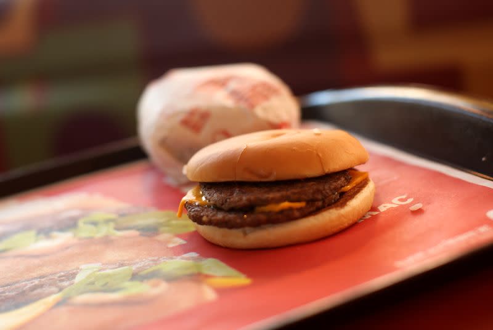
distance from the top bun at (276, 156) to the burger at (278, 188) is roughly 1.6 centimetres
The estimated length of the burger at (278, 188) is 9.9 centimetres.
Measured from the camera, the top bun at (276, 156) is 40.4 centimetres away.
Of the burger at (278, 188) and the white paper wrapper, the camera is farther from the white paper wrapper.
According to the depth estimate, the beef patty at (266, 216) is 39.6 centimetres from the camera.
